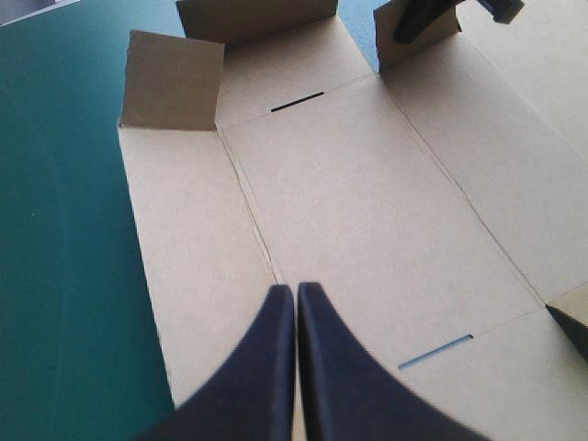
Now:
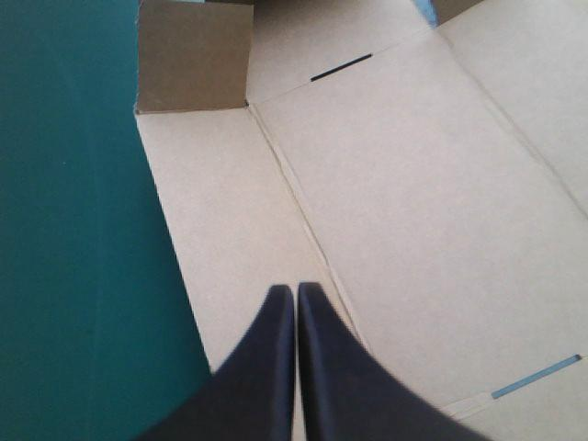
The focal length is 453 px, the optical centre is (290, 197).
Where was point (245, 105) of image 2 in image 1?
[214, 128]
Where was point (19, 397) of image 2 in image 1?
out of view
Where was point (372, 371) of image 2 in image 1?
on the gripper
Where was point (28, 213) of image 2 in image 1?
out of view
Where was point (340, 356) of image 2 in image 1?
on the gripper
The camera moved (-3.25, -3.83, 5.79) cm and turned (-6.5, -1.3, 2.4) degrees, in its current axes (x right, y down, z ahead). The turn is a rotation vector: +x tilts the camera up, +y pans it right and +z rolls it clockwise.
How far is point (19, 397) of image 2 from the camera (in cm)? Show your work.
In image 1: out of view, so can't triangulate
Estimated depth ≈ 31.7 cm
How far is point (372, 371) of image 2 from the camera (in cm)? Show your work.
In image 1: it moves with the camera, so can't triangulate
Estimated depth ≈ 7.7 cm
